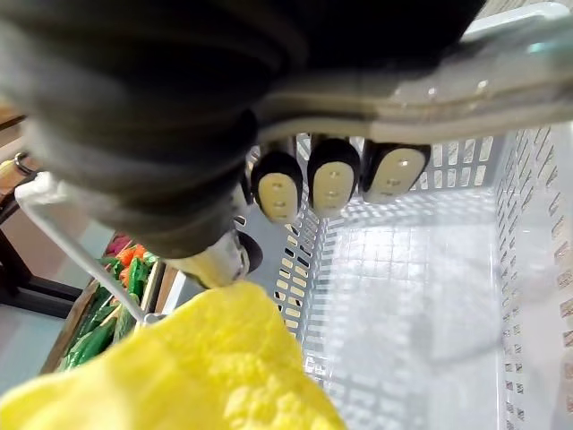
<question>What distance is the spot at column 351, row 159 from the camera at?</question>
<answer>Depth: 8.3 cm.</answer>
<question>What distance is the spot at column 155, row 393 from the camera at?</question>
<answer>Depth: 7.2 cm.</answer>
<question>What distance is the spot at column 141, row 286 from the camera at?</question>
<answer>Depth: 59.8 cm.</answer>
<question>What distance is the spot at column 166, row 333 from the camera at?</question>
<answer>Depth: 8.2 cm.</answer>
<question>What distance is the spot at column 515, row 332 from the camera at?</question>
<answer>Depth: 20.9 cm.</answer>
<question>What distance is the spot at column 124, row 410 from the camera at?</question>
<answer>Depth: 6.9 cm.</answer>
<question>Tell me how far into the scene the spot at column 303, row 254 sits, measured from the camera.</question>
<answer>34.6 cm, roughly.</answer>
